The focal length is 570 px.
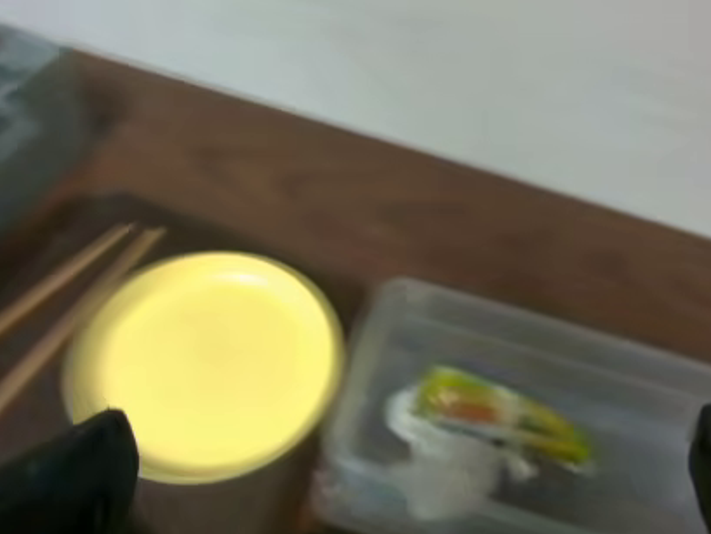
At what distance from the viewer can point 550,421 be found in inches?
16.30

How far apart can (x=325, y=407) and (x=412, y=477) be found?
78mm

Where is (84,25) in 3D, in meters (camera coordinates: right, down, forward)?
(-0.304, -0.273, 0.650)

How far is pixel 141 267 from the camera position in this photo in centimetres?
49.1

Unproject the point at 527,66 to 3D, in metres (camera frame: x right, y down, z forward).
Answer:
(0.162, -0.188, 0.512)

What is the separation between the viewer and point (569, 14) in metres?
0.466

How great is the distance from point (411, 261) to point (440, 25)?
0.221 metres

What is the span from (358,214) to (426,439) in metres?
0.240

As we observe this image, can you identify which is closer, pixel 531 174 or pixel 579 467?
pixel 579 467

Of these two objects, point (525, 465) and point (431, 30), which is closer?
point (525, 465)

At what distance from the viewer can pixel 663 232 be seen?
22.86 inches

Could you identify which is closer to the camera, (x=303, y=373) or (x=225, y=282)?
(x=303, y=373)

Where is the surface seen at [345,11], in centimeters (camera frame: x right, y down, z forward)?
(-0.9, -24.4, 53.3)

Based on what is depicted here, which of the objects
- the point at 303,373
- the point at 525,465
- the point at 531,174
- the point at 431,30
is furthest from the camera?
the point at 531,174

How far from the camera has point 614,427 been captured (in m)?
0.428

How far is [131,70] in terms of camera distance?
26.21 inches

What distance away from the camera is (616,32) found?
0.462 metres

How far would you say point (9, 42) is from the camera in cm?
52.2

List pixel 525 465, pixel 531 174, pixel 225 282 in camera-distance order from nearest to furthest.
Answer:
pixel 525 465 → pixel 225 282 → pixel 531 174

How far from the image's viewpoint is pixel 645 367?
1.219 feet

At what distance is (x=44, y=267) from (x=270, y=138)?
0.825 feet

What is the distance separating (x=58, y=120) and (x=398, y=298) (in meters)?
0.368

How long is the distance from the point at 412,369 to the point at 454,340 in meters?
0.048
